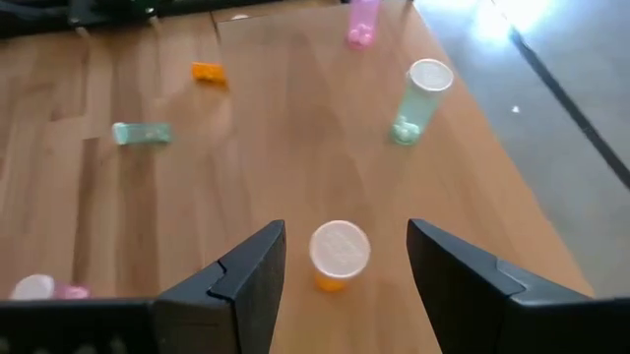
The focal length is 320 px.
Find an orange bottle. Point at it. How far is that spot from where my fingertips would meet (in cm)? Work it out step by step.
Where the fingertips would meet: pixel (352, 231), depth ~ 10.9 cm
Orange bottle: pixel (340, 255), depth ~ 14.2 cm
Ahead = object depth - fingertip depth = 14.2 - 10.9 = 3.3 cm
Right of the fingertips ~ -0.2 cm
Down from the fingertips ~ 1.6 cm
Total distance = sqrt(ahead**2 + right**2 + down**2) = sqrt(3.3**2 + (-0.2)**2 + 1.6**2) = 3.7 cm
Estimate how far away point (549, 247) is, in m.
0.209
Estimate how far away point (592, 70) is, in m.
1.692
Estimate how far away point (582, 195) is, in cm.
134.6
